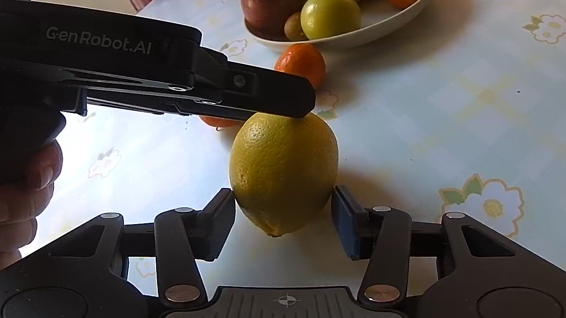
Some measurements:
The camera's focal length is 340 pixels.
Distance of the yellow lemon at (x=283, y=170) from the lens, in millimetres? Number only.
127
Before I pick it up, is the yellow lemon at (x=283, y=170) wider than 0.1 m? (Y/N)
N
